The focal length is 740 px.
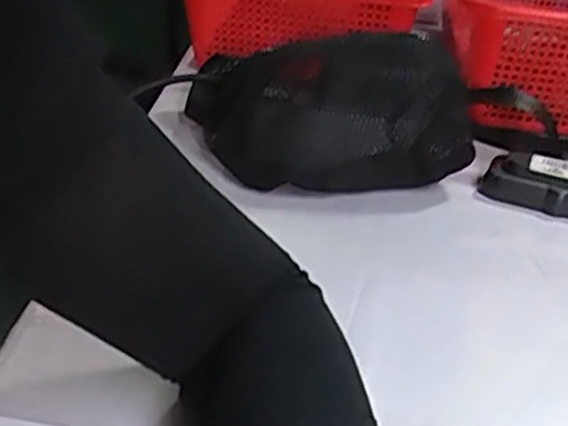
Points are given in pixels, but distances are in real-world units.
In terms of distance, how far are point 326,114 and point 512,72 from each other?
0.19 metres

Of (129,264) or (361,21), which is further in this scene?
(361,21)

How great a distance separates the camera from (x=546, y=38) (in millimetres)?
603

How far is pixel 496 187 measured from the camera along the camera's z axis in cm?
53.6

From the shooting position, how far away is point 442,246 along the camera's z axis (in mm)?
491

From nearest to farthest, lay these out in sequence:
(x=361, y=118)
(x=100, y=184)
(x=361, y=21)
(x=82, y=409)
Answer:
(x=100, y=184)
(x=82, y=409)
(x=361, y=118)
(x=361, y=21)

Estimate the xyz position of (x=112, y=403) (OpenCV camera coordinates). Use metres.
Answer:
(-0.079, 0.087, 0.339)

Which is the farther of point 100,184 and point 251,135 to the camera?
point 251,135

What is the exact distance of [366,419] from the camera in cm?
27.0

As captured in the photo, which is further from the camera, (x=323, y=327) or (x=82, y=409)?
(x=82, y=409)

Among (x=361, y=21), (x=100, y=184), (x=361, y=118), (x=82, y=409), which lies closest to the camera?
(x=100, y=184)

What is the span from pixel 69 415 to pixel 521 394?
8.76 inches

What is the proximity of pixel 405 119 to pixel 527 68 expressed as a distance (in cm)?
15.0

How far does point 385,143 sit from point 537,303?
0.15 metres

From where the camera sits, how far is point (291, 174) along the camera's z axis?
0.53 meters

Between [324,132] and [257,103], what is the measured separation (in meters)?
0.05

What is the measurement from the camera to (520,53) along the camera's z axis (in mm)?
596

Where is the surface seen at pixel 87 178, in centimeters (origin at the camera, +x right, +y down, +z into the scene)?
(-7.5, -1.3, 28.5)

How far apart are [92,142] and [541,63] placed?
451 mm

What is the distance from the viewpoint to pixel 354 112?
20.03 inches

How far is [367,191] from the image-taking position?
20.48 inches

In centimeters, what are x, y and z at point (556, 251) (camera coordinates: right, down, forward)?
(18.3, 2.6, 49.2)

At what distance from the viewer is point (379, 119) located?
503 mm
